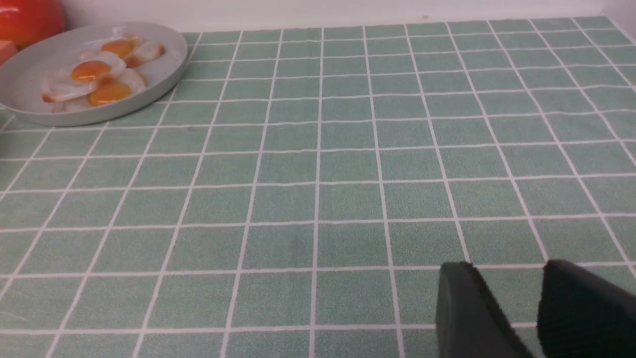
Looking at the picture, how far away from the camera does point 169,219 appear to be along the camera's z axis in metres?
0.322

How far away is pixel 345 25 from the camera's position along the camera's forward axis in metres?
0.546

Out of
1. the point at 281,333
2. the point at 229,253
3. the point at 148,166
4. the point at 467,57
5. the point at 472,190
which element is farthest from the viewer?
the point at 467,57

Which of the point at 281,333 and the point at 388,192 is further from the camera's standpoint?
the point at 388,192

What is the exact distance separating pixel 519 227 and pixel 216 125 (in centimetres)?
26.3

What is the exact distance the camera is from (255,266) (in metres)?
0.288

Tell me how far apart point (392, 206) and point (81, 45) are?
407mm

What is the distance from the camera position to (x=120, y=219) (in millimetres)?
324

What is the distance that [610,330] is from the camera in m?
0.085

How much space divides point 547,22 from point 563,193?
29.8 cm

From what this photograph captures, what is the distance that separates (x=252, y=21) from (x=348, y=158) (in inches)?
10.81

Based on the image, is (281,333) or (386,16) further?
(386,16)

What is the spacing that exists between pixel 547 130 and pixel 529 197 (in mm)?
88

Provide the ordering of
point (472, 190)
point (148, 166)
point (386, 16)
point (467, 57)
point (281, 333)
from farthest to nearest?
point (386, 16) > point (467, 57) > point (148, 166) > point (472, 190) > point (281, 333)

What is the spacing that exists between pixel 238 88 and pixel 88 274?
0.231 metres

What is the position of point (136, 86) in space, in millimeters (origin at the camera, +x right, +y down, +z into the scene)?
(-185, -98, 440)

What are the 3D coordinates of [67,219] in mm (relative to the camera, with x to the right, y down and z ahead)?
(-187, 23, 326)

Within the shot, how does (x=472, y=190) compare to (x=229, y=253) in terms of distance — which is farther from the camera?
(x=472, y=190)

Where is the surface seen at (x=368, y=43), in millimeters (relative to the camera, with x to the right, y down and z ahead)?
(46, -162, 509)

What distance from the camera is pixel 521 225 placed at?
0.304m

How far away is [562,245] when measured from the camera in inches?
11.43

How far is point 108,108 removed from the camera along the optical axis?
0.399 meters

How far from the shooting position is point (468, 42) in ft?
1.644
